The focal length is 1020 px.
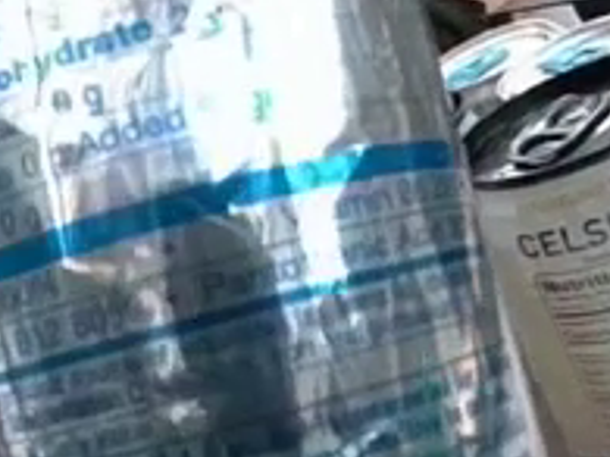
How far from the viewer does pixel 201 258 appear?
0.07m

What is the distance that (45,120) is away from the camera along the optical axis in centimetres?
7.7

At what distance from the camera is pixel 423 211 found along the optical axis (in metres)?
0.08

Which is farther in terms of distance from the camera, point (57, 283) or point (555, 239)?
point (555, 239)

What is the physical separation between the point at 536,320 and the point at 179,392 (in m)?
0.16

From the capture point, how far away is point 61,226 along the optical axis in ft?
0.25

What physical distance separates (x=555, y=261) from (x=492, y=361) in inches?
5.04

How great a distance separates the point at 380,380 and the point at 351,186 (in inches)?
0.59

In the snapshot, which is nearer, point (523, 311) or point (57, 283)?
point (57, 283)

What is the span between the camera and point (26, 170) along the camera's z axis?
0.253 feet

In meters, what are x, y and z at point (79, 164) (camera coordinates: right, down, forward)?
(-0.017, -0.005, 0.076)

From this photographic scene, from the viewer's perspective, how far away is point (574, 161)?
0.20 m

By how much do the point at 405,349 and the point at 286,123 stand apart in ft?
0.06

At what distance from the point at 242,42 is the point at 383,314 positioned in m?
0.02

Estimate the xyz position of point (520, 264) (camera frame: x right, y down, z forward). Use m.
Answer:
(0.044, 0.008, 0.215)

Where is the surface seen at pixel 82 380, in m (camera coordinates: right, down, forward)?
(-0.017, 0.012, 0.076)

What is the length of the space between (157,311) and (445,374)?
2.4 cm

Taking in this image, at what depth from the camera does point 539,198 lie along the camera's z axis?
0.21m

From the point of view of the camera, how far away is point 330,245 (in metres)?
0.08

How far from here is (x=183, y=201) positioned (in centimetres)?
7.5
